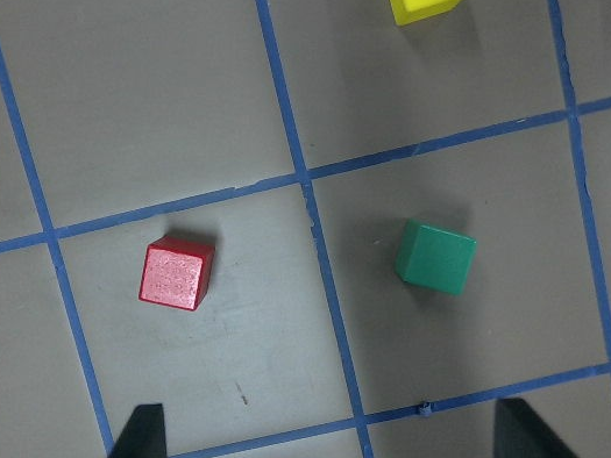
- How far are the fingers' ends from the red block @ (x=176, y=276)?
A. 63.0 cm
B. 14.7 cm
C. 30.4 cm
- C.
